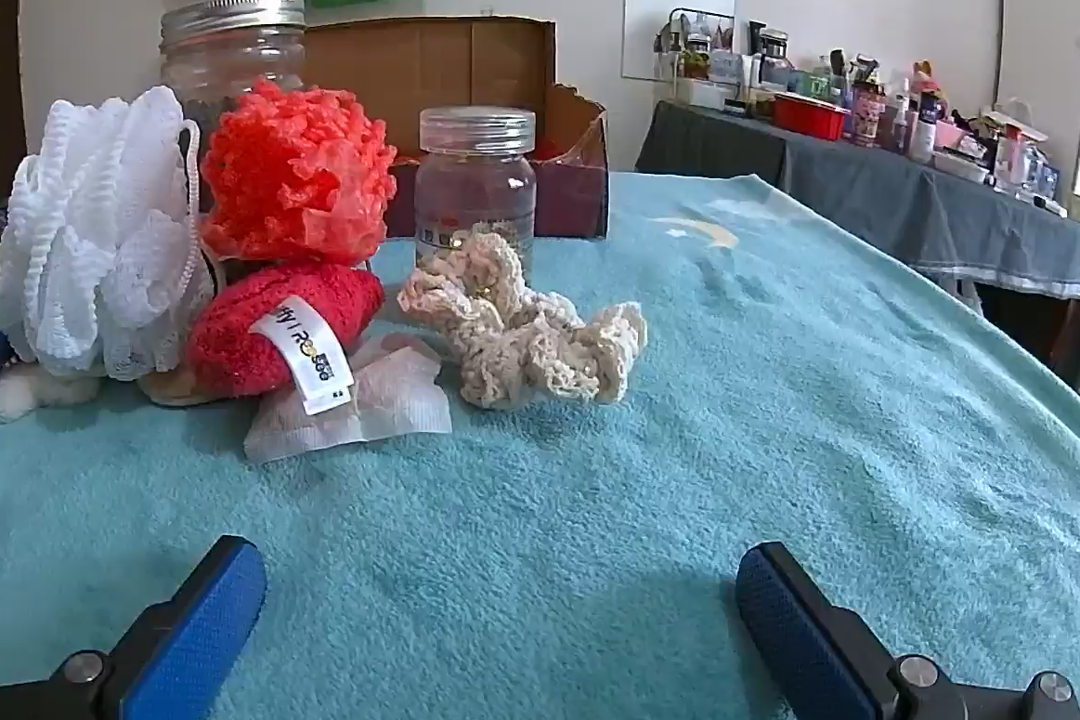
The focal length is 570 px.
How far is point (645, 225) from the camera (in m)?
0.35
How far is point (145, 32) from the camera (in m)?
1.11
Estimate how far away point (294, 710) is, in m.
0.08
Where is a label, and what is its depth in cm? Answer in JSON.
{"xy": [304, 338], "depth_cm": 11.8}
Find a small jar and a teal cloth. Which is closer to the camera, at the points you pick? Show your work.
Small jar: pixel (474, 183), depth ≈ 18.3 cm
Teal cloth: pixel (500, 719), depth ≈ 8.3 cm
Comparison: 8.3 < 18.3
Closer to the camera: teal cloth
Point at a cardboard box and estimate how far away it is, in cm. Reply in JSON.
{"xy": [401, 65], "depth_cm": 47.1}
